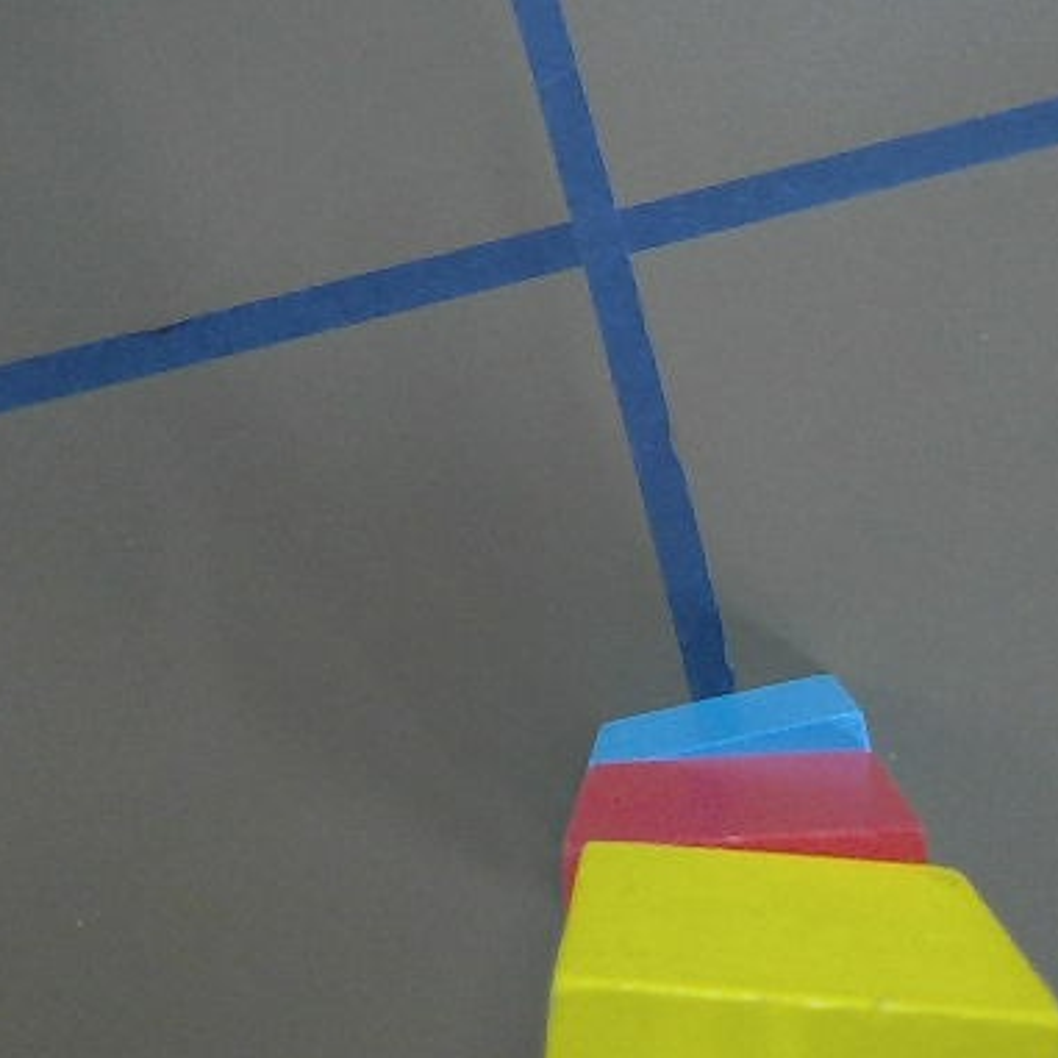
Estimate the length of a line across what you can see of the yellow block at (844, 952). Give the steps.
True span ≈ 5.1 cm
Opposite edges: (559, 952), (1020, 952)
Span in the image = 1020 - 559 = 461 px
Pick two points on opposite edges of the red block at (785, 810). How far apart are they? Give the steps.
True span ≈ 5.2 cm
Opposite edges: (567, 831), (905, 799)
Span in the image = √((905 - 567)² + (831 - 799)²) = 340 px
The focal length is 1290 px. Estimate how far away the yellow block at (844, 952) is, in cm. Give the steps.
Distance from the camera = focal length × true span / span in the image = 1290 × 5.1 / 461 = 14.3 cm
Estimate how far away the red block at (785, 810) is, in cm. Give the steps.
Distance from the camera = focal length × true span / span in the image = 1290 × 5.2 / 340 = 19.7 cm
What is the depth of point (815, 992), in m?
0.132
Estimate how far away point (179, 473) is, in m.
0.273
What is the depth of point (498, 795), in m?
0.270
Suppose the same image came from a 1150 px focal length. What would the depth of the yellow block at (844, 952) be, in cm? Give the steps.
Distance from the camera = focal length × true span / span in the image = 1150 × 5.1 / 461 = 12.7 cm
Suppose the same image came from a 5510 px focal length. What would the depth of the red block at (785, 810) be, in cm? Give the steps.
Distance from the camera = focal length × true span / span in the image = 5510 × 5.2 / 340 = 84.3 cm
